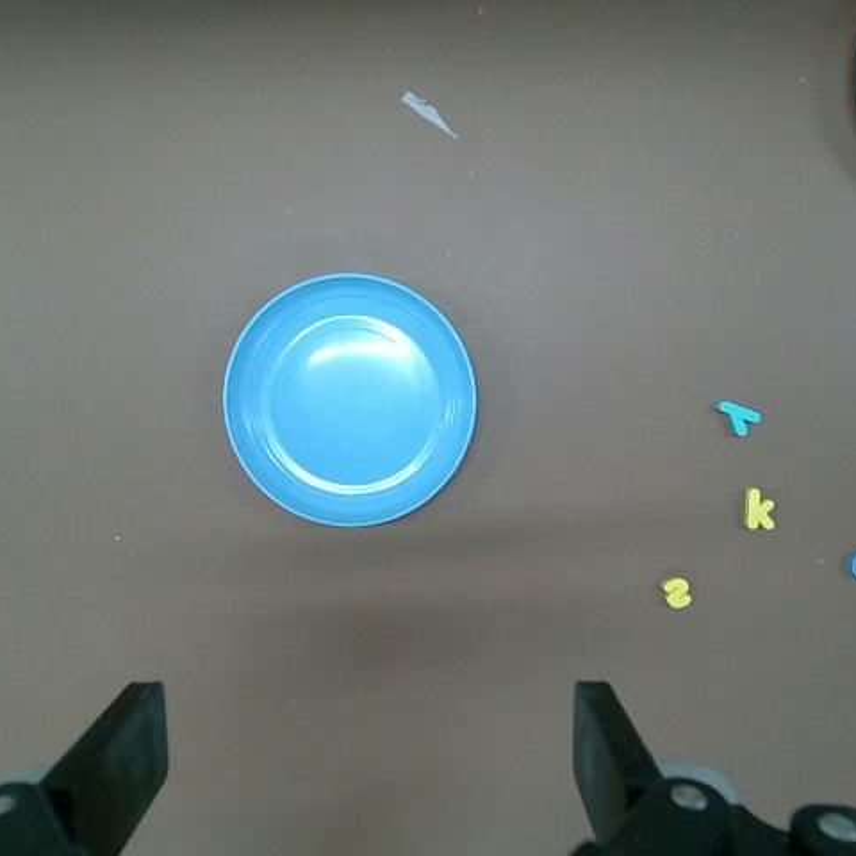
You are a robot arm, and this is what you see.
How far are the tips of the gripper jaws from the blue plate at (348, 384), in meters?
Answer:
Looks like 0.410 meters.
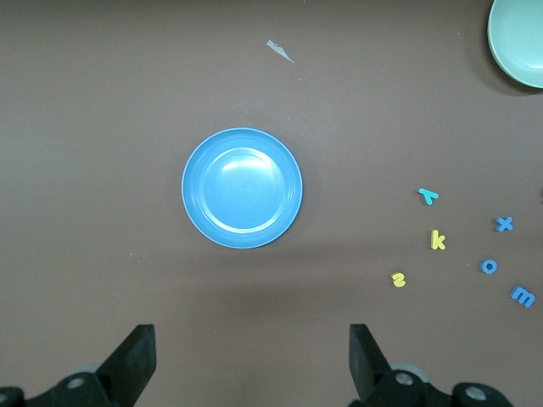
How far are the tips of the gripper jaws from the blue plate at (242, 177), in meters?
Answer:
Looks like 0.409 meters.
